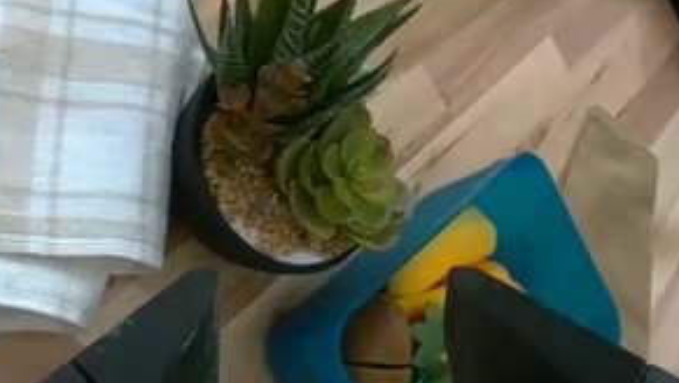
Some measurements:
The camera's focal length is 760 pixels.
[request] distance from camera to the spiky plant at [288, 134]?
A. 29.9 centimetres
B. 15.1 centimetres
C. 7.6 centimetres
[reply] A.
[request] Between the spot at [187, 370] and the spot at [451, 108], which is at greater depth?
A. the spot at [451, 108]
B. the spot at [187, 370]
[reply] A.
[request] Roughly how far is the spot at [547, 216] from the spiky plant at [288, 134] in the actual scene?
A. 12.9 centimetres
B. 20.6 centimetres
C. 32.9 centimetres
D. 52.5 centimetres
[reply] B.
